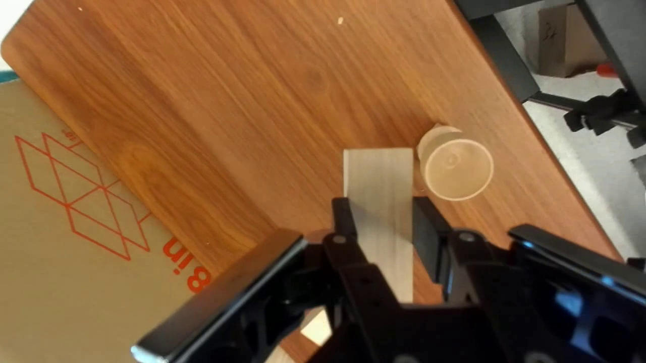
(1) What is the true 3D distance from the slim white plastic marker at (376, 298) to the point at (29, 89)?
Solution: No slim white plastic marker in view, so I can't say.
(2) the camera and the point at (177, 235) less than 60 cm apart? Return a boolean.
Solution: true
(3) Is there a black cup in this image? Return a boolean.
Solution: false
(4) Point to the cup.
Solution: (459, 168)
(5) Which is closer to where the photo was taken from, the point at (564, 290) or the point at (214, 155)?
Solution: the point at (564, 290)
